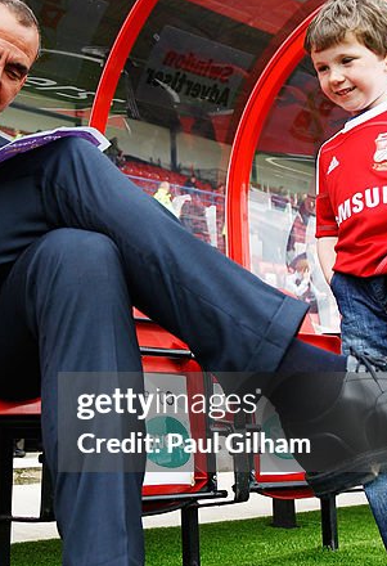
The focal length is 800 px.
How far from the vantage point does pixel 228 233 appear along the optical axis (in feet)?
18.5

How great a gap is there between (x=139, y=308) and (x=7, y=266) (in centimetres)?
23

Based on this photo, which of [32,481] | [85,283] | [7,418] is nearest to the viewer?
[85,283]

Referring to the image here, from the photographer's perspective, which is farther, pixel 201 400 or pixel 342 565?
pixel 342 565

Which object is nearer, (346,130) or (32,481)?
(346,130)

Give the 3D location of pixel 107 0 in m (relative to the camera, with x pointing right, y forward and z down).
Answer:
(-0.50, 4.55, -1.65)

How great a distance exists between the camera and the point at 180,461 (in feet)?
11.2

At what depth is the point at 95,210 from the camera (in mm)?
1211

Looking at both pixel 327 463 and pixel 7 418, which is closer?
pixel 327 463

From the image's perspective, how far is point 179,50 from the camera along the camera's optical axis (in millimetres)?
4996

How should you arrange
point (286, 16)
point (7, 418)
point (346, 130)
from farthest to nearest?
point (286, 16) → point (346, 130) → point (7, 418)

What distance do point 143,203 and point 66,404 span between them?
12.5 inches

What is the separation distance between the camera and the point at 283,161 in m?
5.89

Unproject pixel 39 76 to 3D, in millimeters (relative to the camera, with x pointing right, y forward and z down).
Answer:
(-910, 4605, -1218)

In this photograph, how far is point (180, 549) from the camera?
10.9 feet

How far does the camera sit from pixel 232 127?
5.51 meters

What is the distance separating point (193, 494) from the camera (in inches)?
85.2

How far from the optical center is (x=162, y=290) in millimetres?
1174

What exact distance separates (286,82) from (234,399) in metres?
4.60

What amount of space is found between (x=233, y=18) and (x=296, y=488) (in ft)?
12.0

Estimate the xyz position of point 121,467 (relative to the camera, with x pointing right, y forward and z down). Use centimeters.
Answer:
(-9, 105, 23)

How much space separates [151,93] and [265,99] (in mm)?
876

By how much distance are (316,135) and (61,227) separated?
16.5 feet
